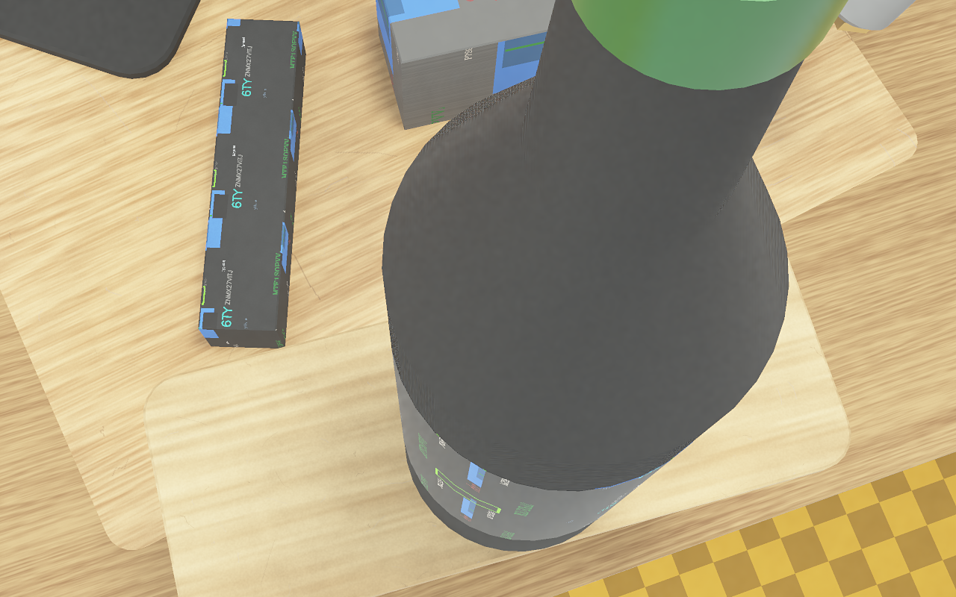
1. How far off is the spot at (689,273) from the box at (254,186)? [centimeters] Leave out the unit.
48.9
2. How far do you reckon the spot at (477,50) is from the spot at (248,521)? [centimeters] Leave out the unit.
32.0
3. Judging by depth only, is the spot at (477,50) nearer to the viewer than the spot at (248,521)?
Nope
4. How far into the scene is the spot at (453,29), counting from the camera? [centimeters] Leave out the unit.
61.6
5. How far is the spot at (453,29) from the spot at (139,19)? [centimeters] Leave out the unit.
20.4
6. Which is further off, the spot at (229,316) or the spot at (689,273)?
spot at (229,316)
